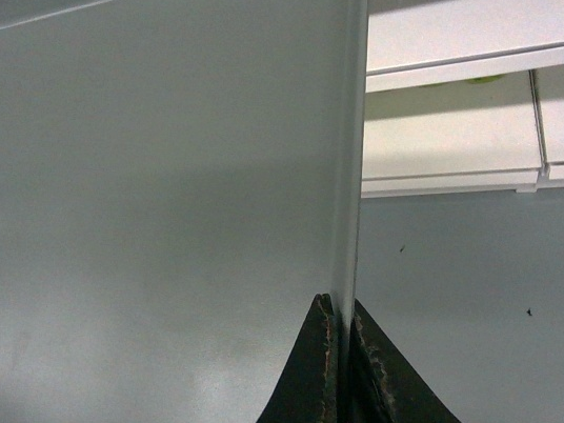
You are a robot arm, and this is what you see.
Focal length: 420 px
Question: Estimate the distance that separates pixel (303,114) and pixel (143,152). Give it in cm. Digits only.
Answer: 5.6

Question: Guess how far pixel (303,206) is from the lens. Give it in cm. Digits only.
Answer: 11.8

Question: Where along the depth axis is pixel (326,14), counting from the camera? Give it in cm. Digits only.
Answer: 14.0

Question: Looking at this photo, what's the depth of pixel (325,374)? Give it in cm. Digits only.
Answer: 7.2

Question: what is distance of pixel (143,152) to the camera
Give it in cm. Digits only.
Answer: 14.4

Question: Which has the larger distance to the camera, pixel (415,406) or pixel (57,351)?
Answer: pixel (57,351)

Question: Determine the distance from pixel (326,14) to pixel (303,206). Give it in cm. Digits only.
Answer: 6.9

